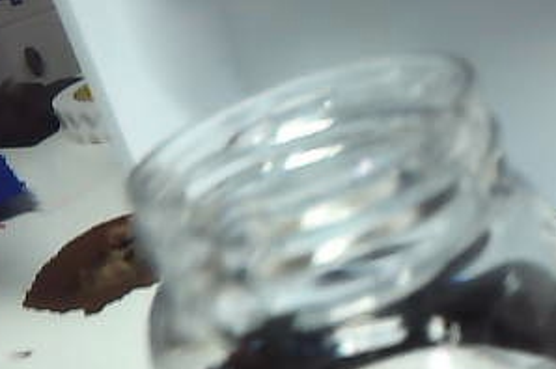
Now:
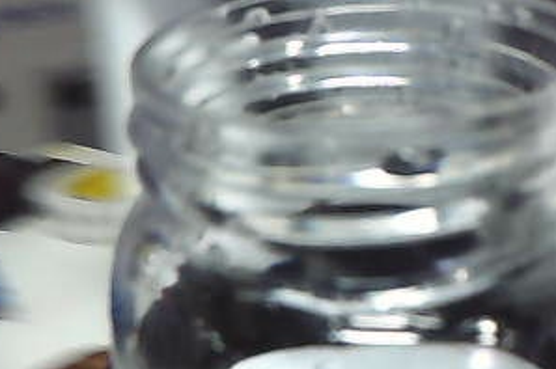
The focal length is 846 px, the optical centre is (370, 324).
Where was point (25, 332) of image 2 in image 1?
[54, 217]
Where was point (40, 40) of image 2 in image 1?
out of view
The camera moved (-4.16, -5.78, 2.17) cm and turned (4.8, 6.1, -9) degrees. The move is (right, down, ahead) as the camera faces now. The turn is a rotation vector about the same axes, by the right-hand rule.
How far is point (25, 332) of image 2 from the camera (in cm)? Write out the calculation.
Same point in image 1: (54, 217)
Lens distortion: small
With the camera's turn undone = (54, 217) rotated by (-4.8, -6.1, 9) degrees = (-33, 228)
Disparity in y = 228 − 332 = -104 px
Pixels from centre = 228 − 324 = -96 px
Depth = (focal length × move down − pixels from centre × move ahead) / disparity = (846 × (-5.78) − (-96) × 2.17) / (-104) = (-4889.88 − (-208.32)) / (-104) = -4681.56 / (-104) = 45.0 cm
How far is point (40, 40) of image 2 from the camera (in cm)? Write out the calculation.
Same point in image 1: out of view, so can't triangulate
Depth by eye ≈ 163.1 cm
